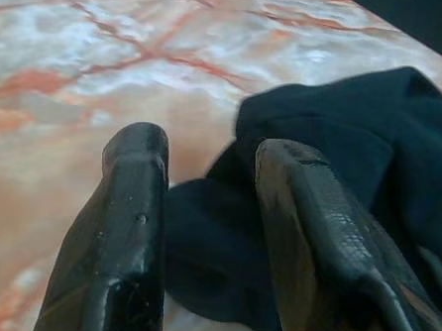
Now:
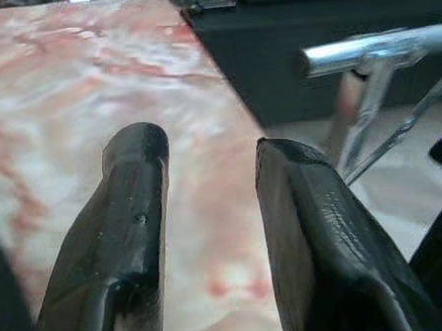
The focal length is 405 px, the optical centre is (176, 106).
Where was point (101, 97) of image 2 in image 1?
[302, 46]
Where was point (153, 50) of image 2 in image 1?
[314, 6]
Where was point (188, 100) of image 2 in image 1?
[385, 49]
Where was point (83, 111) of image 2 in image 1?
[296, 57]
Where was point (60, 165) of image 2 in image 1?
hidden
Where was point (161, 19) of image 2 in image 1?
out of view
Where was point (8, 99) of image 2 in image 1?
[214, 47]
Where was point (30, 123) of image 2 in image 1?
[254, 66]
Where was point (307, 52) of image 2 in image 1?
out of view
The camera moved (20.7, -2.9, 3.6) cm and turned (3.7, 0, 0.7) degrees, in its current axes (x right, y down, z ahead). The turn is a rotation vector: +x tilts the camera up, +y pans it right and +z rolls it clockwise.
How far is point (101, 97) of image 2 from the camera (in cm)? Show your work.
In image 1: (302, 46)
Lens distortion: small
Corrected for the turn = (302, 46) rotated by (-3.7, 0, -0.7) degrees = (300, 71)
Disparity in x = 300 - 101 = 199 px
Pixels from centre = 300 - 176 = 124 px
Depth = (focal length * move right - pixels from centre * move ahead) / disparity = (405 * 20.7 - 124 * 3.6) / 199 = (8383.5 - 446.4) / 199 = 7937.1 / 199 = 39.9 cm
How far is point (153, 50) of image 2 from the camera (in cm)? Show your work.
In image 1: (314, 6)
Lens distortion: small
Corrected for the turn = (314, 6) rotated by (-3.7, 0, -0.7) degrees = (311, 32)
Disparity in x = 311 - 153 = 158 px
Pixels from centre = 311 - 176 = 135 px
Depth = (focal length * move right - pixels from centre * move ahead) / disparity = (405 * 20.7 - 135 * 3.6) / 158 = (8383.5 - 486) / 158 = 7897.5 / 158 = 50.0 cm
